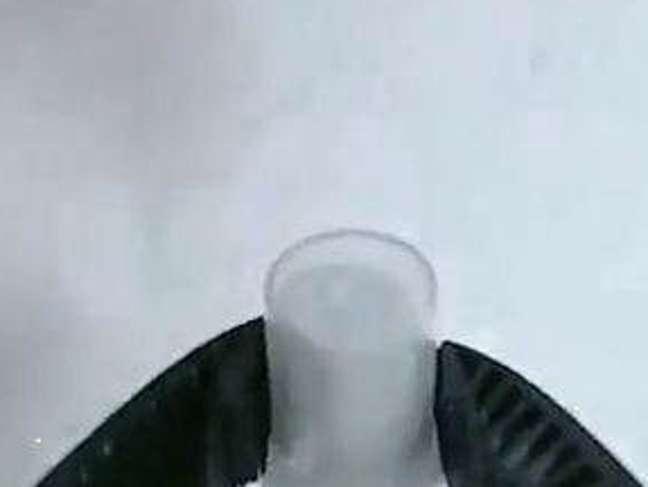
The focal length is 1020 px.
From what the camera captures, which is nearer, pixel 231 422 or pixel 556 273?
pixel 231 422

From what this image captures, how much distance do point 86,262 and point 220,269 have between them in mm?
24

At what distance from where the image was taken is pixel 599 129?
211 mm

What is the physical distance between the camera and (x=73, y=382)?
0.619 feet

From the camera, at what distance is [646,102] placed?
0.702ft

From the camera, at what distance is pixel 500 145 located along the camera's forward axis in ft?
0.674

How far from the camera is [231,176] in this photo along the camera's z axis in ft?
0.628

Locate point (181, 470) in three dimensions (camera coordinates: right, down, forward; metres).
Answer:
(-0.015, 0.025, 0.112)

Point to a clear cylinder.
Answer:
[344,312]

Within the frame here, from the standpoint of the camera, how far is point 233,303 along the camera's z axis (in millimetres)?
195

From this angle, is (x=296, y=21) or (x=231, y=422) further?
(x=296, y=21)

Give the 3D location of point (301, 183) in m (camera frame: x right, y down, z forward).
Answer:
(-0.004, -0.011, 0.195)

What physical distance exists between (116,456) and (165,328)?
80mm

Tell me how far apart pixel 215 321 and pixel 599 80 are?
3.69 inches

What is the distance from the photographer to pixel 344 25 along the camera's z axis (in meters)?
0.194

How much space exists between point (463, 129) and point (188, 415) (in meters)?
0.102

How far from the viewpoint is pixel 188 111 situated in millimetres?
189
